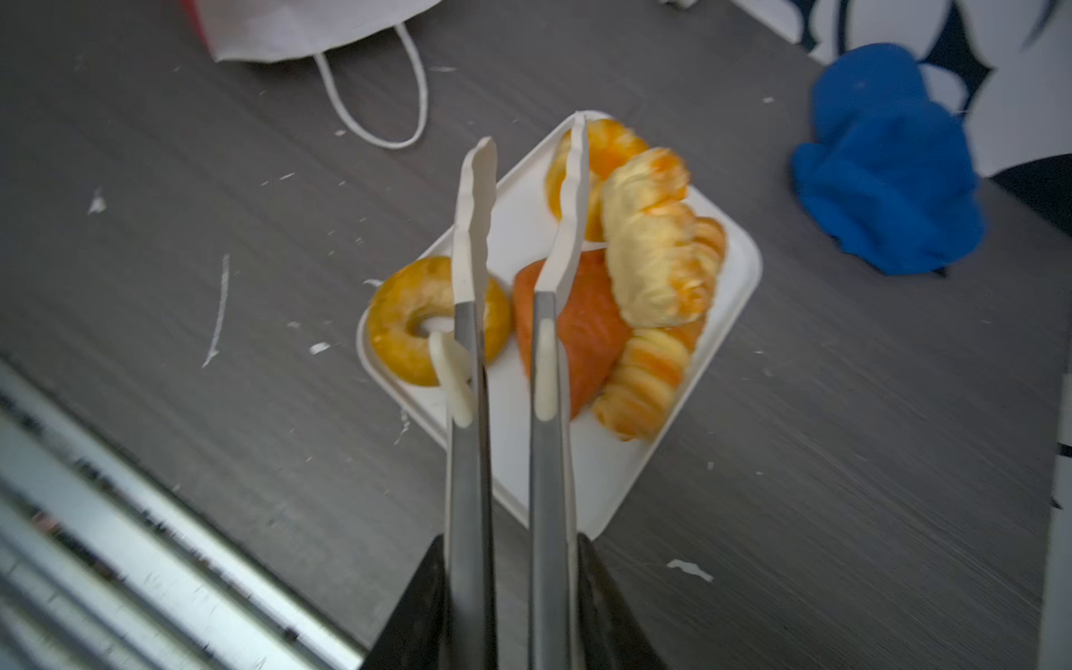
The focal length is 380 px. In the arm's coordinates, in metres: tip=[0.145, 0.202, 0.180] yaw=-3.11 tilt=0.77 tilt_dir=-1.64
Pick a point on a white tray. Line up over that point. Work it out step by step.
White tray: at (608, 462)
Spot straight below the gripper: (507, 554)
Error right in the image ≈ 0.092 m
Error up in the image ≈ 0.021 m
Image right, in the arm's axes = (cos(yaw), sin(yaw)) = (cos(-3.11), sin(-3.11)) = (-1.000, -0.032)
Image up, in the arm's axes = (-sin(yaw), cos(yaw)) = (0.032, -1.000)
Move = error right · image right + error up · image up = 0.092 · (-1.000, -0.032) + 0.021 · (0.032, -1.000) = (-0.091, -0.024) m
New position = tip + move = (0.145, 0.202) + (-0.091, -0.024) = (0.054, 0.178) m
Length of the move = √((-0.091)² + (-0.024)²) = 0.094 m
Lined up already (within 0.02 m)? 0.094 ≥ 0.02, so no
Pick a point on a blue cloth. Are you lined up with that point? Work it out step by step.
Blue cloth: at (884, 191)
Spot straight below the gripper: (507, 554)
Error right in the image ≈ 0.347 m
Error up in the image ≈ 0.233 m
Image right, in the arm's axes = (cos(yaw), sin(yaw)) = (cos(-3.11), sin(-3.11)) = (-1.000, -0.032)
Image up, in the arm's axes = (-sin(yaw), cos(yaw)) = (0.032, -1.000)
Move = error right · image right + error up · image up = 0.347 · (-1.000, -0.032) + 0.233 · (0.032, -1.000) = (-0.340, -0.244) m
New position = tip + move = (0.145, 0.202) + (-0.340, -0.244) = (-0.195, -0.042) m
Length of the move = √((-0.340)² + (-0.244)²) = 0.418 m
Lined up (within 0.02 m)? 0.418 ≥ 0.02, so no
